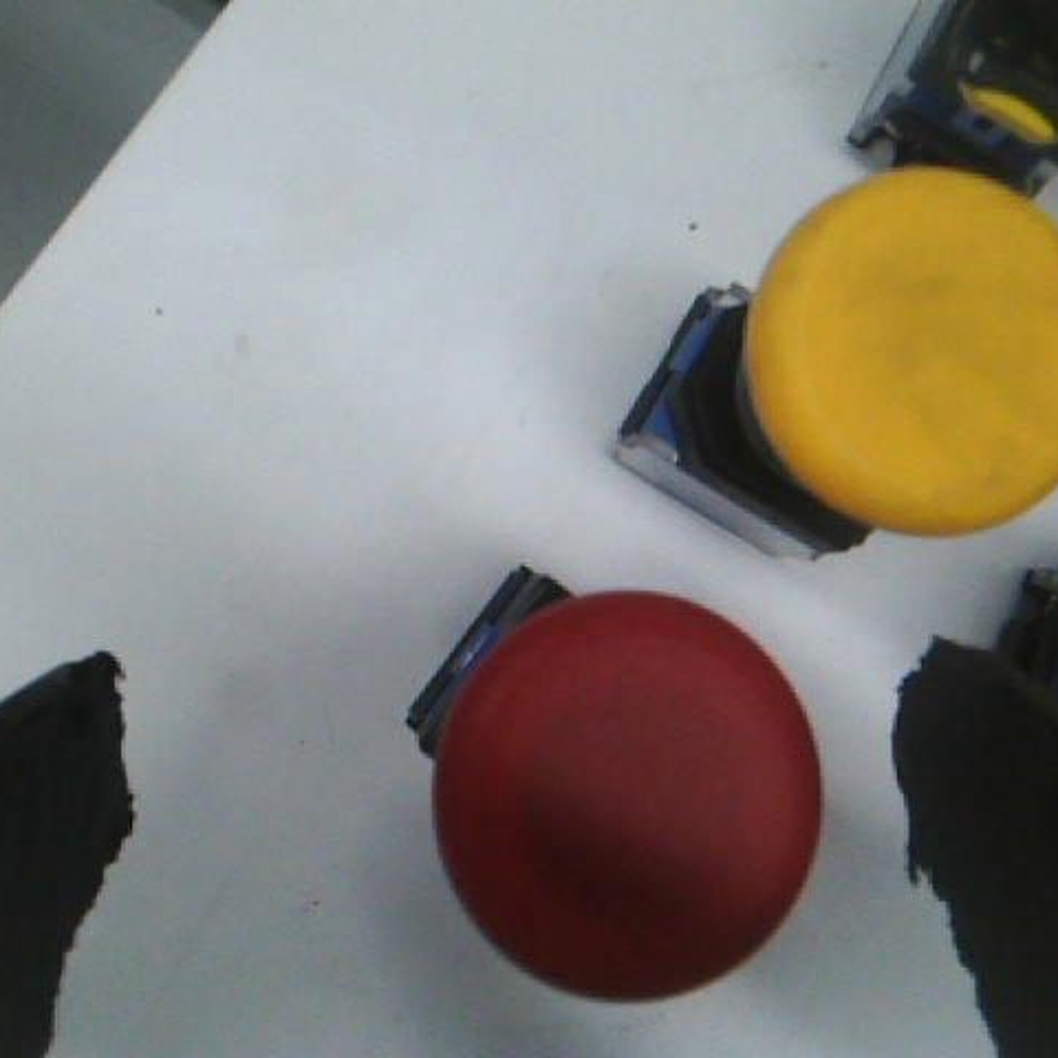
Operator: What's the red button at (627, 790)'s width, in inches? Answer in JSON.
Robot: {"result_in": 1.5}
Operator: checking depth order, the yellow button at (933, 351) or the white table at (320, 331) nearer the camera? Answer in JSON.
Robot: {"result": "yellow button"}
